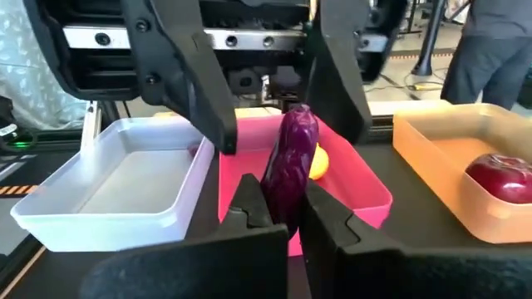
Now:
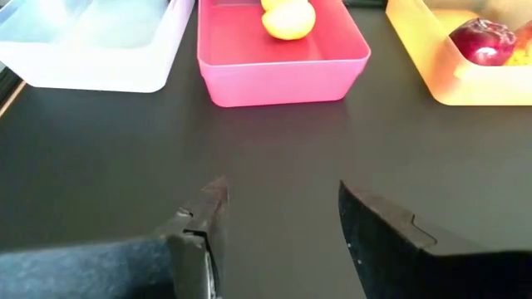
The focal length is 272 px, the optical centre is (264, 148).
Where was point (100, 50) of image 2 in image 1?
[123, 216]
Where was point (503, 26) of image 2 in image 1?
[519, 160]
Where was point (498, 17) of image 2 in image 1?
[505, 144]
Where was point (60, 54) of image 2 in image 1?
[85, 222]
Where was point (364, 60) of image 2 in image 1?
[387, 206]
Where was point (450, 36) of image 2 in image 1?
[468, 172]
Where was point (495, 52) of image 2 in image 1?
[523, 187]
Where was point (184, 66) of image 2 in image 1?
[204, 218]
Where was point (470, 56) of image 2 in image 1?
[497, 194]
